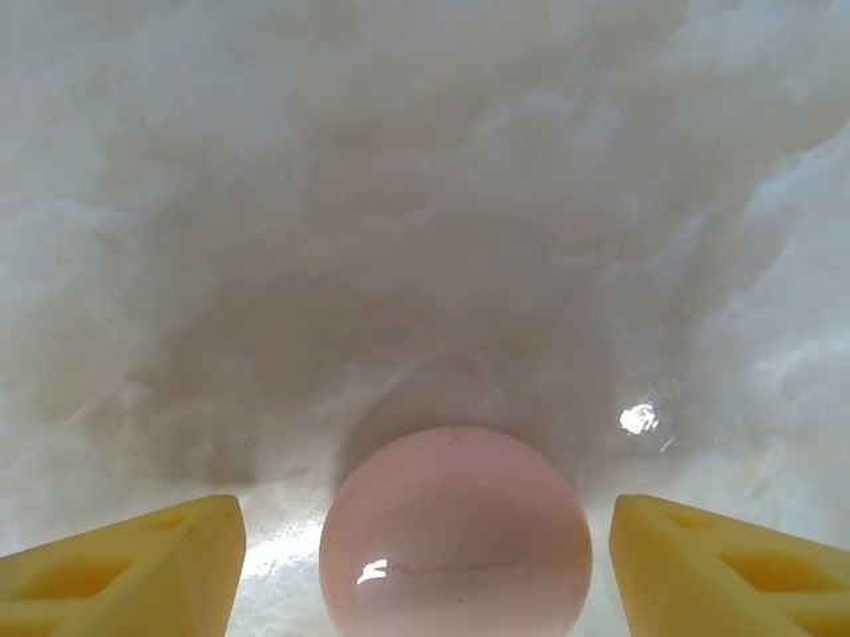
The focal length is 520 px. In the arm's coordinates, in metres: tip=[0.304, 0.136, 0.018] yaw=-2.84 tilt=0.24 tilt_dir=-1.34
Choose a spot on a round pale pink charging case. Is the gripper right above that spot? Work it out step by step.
Round pale pink charging case: pixel (456, 534)
Where the gripper would land: (428, 521)
Error right in the picture ≈ 0.005 m
Error up in the picture ≈ 0.002 m
Picture right, in the arm's axes = (cos(yaw), sin(yaw)) = (cos(-2.84), sin(-2.84)) = (-0.955, -0.297)
Picture up, in the arm's axes = (-sin(yaw), cos(yaw)) = (0.297, -0.955)
Move = error right · picture right + error up · picture up = 0.005 · (-0.955, -0.297) + 0.002 · (0.297, -0.955) = (-0.004, -0.003) m
New position = tip + move = (0.304, 0.136) + (-0.004, -0.003) = (0.300, 0.133) m
Distance to move = √((-0.004)² + (-0.003)²) = 0.005 m
Lined up (within 0.02 m)? 0.005 < 0.02, so yes
